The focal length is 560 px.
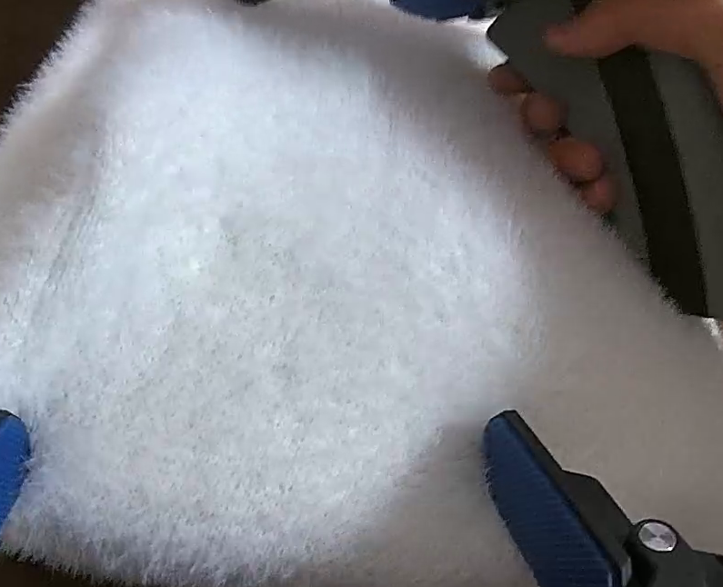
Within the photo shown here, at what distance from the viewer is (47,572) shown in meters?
0.110

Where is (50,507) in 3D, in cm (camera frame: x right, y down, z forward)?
(-7.0, 5.2, 10.9)

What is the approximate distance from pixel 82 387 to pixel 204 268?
43mm

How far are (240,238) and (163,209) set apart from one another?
0.022 metres

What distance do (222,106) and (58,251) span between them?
0.067 m

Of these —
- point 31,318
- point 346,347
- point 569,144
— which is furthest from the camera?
point 569,144

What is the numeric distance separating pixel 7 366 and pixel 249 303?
0.203 ft

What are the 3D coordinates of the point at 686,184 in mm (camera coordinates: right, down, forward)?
(98, -29, 143)

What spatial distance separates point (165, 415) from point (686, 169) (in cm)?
15.6

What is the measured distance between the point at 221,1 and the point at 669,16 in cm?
15.3

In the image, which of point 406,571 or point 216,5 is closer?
point 406,571

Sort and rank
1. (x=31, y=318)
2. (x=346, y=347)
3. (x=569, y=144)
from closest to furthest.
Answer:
(x=31, y=318)
(x=346, y=347)
(x=569, y=144)

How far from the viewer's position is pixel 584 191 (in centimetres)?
18.0

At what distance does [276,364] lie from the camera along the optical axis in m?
0.135

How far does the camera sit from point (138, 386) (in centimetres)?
12.2

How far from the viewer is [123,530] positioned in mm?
114

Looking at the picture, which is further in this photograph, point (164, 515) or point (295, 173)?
point (295, 173)

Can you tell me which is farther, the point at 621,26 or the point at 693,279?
the point at 693,279

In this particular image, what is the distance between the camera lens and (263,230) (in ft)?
0.479

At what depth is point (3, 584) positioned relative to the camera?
10.3cm

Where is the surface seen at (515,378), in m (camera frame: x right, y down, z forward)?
(0.045, 0.024, 0.156)

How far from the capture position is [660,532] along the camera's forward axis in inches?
3.05

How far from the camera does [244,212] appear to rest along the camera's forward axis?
0.146m
